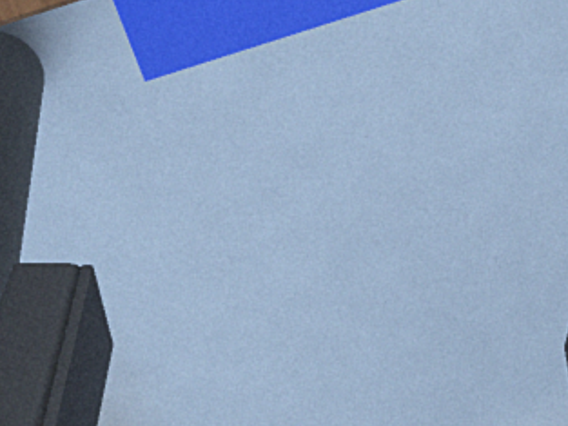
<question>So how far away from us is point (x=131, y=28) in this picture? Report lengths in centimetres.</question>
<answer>Approx. 32 cm</answer>
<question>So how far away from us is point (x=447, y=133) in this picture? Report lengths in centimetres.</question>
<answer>Approx. 109 cm</answer>
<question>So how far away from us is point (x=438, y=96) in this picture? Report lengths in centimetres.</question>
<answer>Approx. 107 cm</answer>
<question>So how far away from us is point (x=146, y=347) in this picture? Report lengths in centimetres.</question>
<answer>Approx. 116 cm</answer>
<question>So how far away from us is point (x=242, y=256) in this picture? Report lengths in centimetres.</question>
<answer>Approx. 112 cm</answer>
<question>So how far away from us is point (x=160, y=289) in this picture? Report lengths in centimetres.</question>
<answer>Approx. 113 cm</answer>
